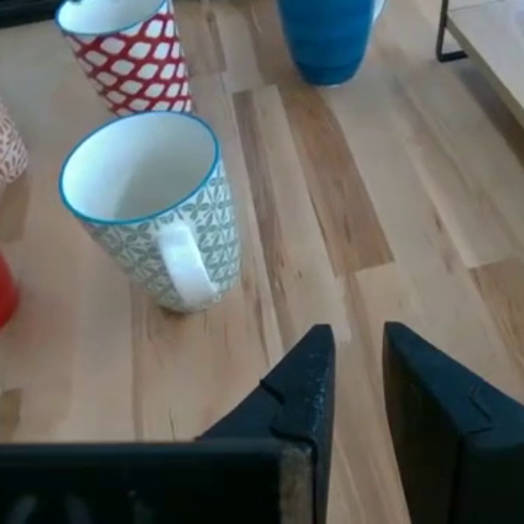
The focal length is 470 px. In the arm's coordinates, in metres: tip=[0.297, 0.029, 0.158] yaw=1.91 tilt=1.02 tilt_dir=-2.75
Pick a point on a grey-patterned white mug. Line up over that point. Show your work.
Grey-patterned white mug: at (146, 191)
Where the gripper would land: (366, 497)
Error right in the picture ~ -0.125 m
Error up in the picture ~ 0.162 m
Picture right, in the arm's axes = (cos(yaw), sin(yaw)) = (cos(1.91), sin(1.91)) = (-0.333, 0.943)
Picture up, in the arm's axes = (-sin(yaw), cos(yaw)) = (-0.943, -0.333)
Move = error right * picture right + error up * picture up = -0.125 * (-0.333, 0.943) + 0.162 * (-0.943, -0.333) = (-0.111, -0.172) m
Goal = tip + move = (0.297, 0.029) + (-0.111, -0.172) = (0.186, -0.143) m
Distance to move = sqrt((-0.111)**2 + (-0.172)**2) = 0.205 m
Lined up before moving (within 0.02 m)? 0.205 >= 0.02, so no
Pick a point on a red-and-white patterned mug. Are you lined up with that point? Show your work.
Red-and-white patterned mug: at (120, 31)
Where the gripper would land: (366, 497)
Error right in the picture ~ -0.153 m
Error up in the picture ~ 0.278 m
Picture right, in the arm's axes = (cos(yaw), sin(yaw)) = (cos(1.91), sin(1.91)) = (-0.333, 0.943)
Picture up, in the arm's axes = (-sin(yaw), cos(yaw)) = (-0.943, -0.333)
Move = error right * picture right + error up * picture up = -0.153 * (-0.333, 0.943) + 0.278 * (-0.943, -0.333) = (-0.211, -0.237) m
Goal = tip + move = (0.297, 0.029) + (-0.211, -0.237) = (0.086, -0.208) m
Distance to move = sqrt((-0.211)**2 + (-0.237)**2) = 0.317 m
Lined up (within 0.02 m)? 0.317 >= 0.02, so no
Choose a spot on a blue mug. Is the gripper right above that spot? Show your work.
Blue mug: at (326, 24)
Where the gripper would land: (366, 497)
Error right in the picture ~ -0.009 m
Error up in the picture ~ 0.340 m
Picture right, in the arm's axes = (cos(yaw), sin(yaw)) = (cos(1.91), sin(1.91)) = (-0.333, 0.943)
Picture up, in the arm's axes = (-sin(yaw), cos(yaw)) = (-0.943, -0.333)
Move = error right * picture right + error up * picture up = -0.009 * (-0.333, 0.943) + 0.340 * (-0.943, -0.333) = (-0.318, -0.122) m
Goal = tip + move = (0.297, 0.029) + (-0.318, -0.122) = (-0.021, -0.093) m
Distance to move = sqrt((-0.318)**2 + (-0.122)**2) = 0.341 m
Lined up (within 0.02 m)? 0.341 >= 0.02, so no
